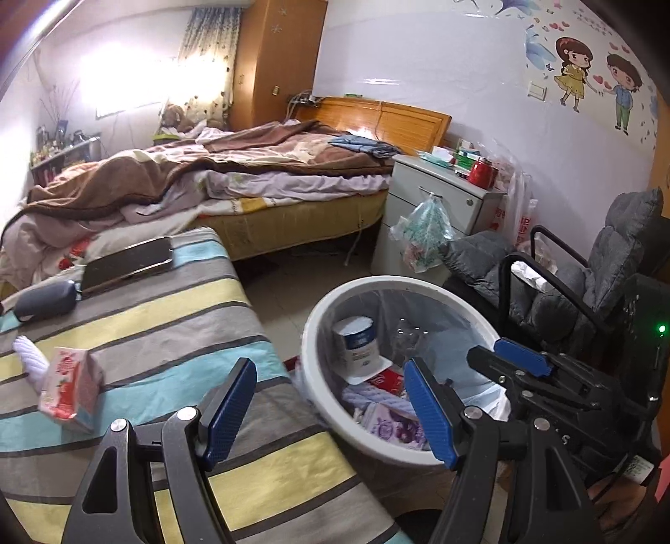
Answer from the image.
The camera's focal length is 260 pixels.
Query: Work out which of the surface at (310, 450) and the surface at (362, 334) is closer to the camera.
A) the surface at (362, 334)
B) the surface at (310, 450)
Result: B
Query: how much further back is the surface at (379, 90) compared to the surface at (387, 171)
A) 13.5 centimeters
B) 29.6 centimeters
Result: B
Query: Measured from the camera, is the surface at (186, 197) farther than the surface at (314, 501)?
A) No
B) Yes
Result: B
